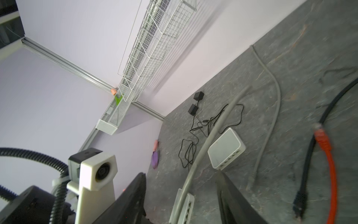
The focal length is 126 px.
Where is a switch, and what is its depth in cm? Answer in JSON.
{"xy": [226, 148], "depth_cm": 34.7}
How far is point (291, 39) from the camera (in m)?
0.368
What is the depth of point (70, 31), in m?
0.666
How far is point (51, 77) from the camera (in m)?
0.745
